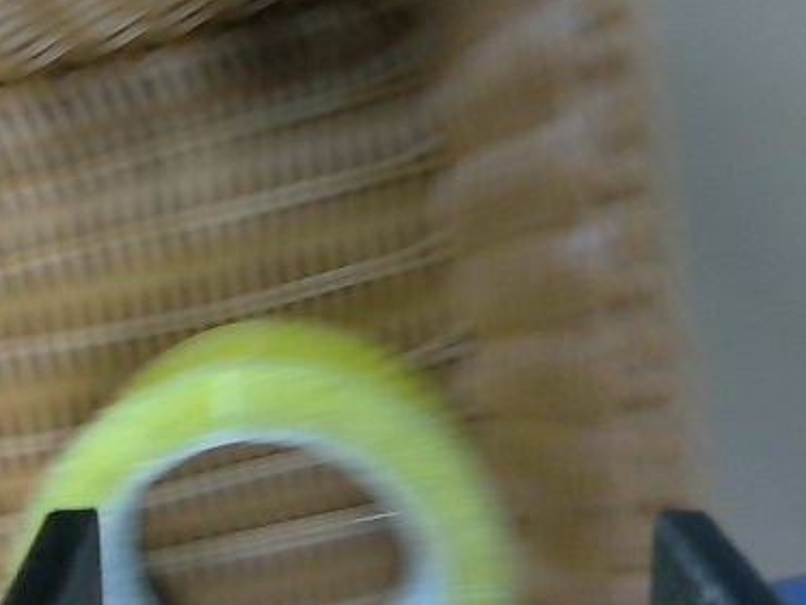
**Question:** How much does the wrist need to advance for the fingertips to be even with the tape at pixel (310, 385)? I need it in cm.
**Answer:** Something like 5.4 centimetres.

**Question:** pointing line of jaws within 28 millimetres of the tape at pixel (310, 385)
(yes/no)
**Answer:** Yes.

